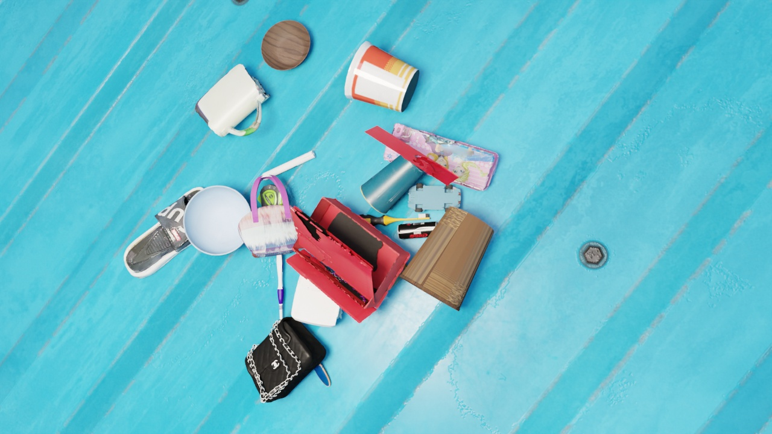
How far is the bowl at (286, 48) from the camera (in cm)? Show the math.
Opposite edges: (286, 20), (286, 70)
Real size across the view ~ 11.5 cm
Apparent size = 70 - 20 = 50 px
Focal length ~ 550 px
Depth = focal length * real size / apparent size = 550 * 11.5 / 50 = 126.5 cm
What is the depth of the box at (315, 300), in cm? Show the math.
Opposite edges: (292, 299), (342, 313)
Real size across the view ~ 10.7 cm
Apparent size = sqrt((342 - 292)**2 + (313 - 299)**2) = 52 px
Depth = focal length * real size / apparent size = 550 * 10.7 / 52 = 113.2 cm
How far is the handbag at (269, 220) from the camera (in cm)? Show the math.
Opposite edges: (268, 176), (267, 256)
Real size across the view ~ 16.9 cm
Apparent size = sqrt((268 - 267)**2 + (256 - 176)**2) = 80 px
Depth = focal length * real size / apparent size = 550 * 16.9 / 80 = 116.2 cm
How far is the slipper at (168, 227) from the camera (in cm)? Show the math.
Opposite edges: (124, 253), (203, 189)
Real size across the view ~ 23.1 cm
Apparent size = sqrt((203 - 124)**2 + (253 - 189)**2) = 102 px
Depth = focal length * real size / apparent size = 550 * 23.1 / 102 = 124.6 cm
